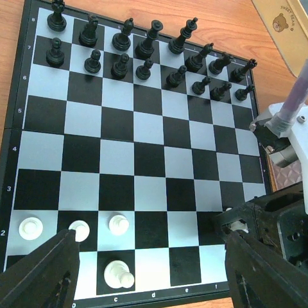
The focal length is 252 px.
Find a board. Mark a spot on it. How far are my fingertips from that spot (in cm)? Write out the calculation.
Where the fingertips would meet: at (153, 246), depth ≈ 9.5 cm
Board: at (139, 161), depth ≈ 23.4 cm
Ahead = object depth - fingertip depth = 23.4 - 9.5 = 13.9 cm
Right of the fingertips ≈ -1.1 cm
Down from the fingertips ≈ -2.9 cm
Total distance = √(ahead² + right² + down²) = √(13.9² + (-1.1)² + (-2.9)²) = 14.2 cm
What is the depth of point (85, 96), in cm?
23.3
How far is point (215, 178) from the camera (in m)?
0.26
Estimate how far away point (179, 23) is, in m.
0.33
